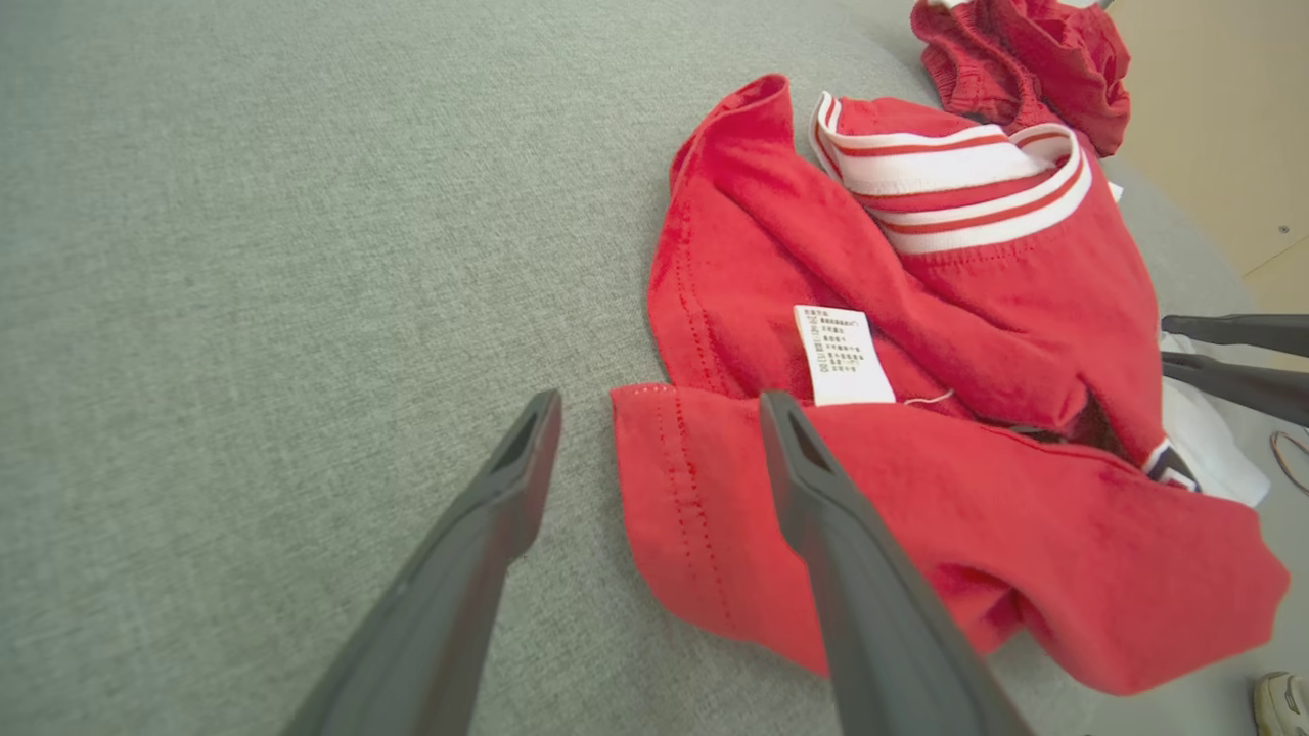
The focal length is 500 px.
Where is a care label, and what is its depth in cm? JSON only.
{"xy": [841, 356], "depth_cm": 13.5}
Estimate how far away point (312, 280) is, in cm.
12.8
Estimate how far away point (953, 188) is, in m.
0.17
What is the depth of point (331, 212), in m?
0.14
